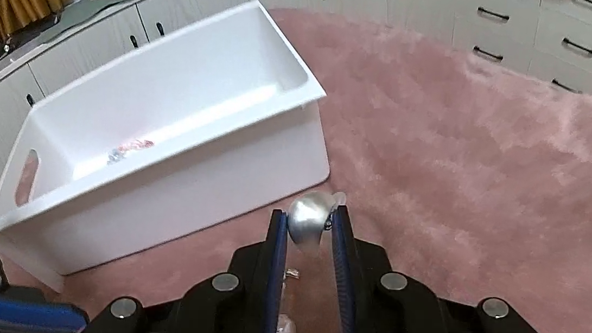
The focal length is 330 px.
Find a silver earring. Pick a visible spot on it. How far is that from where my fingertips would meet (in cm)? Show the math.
Where the fingertips would meet: at (313, 224), depth ~ 12.9 cm
Silver earring: at (309, 217), depth ~ 11.7 cm
Ahead = object depth - fingertip depth = 11.7 - 12.9 = -1.2 cm
Right of the fingertips ~ -0.2 cm
Down from the fingertips ~ -0.6 cm
Distance = sqrt(ahead**2 + right**2 + down**2) = sqrt((-1.2)**2 + (-0.2)**2 + (-0.6)**2) = 1.4 cm
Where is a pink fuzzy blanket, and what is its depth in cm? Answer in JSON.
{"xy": [501, 152], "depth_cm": 23.6}
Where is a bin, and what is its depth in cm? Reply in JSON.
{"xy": [181, 163], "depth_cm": 20.1}
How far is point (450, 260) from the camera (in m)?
0.19
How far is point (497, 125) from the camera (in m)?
0.26
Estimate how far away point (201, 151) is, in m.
0.20
